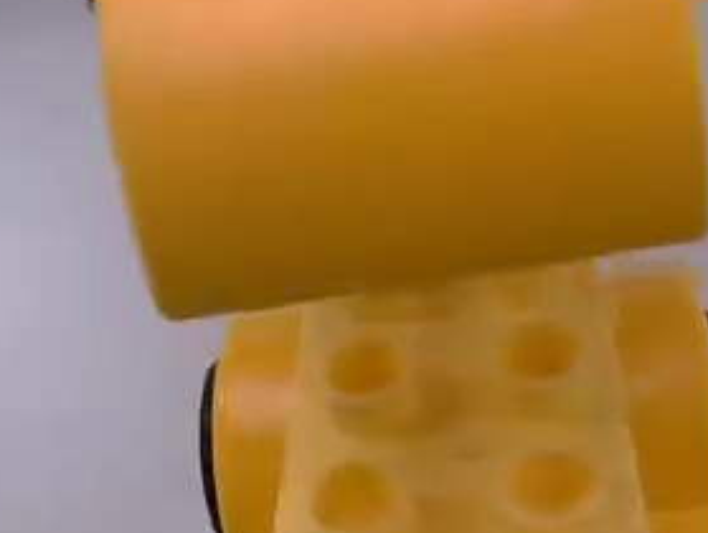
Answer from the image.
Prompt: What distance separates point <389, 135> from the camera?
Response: Around 5.5cm.

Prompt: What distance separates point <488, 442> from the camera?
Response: Around 7.5cm.

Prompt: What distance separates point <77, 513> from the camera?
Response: Around 14.4cm.

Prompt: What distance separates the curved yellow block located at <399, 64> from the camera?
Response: Around 5.5cm.

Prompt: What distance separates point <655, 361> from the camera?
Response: Around 9.7cm.

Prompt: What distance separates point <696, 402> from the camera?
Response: Around 9.4cm.

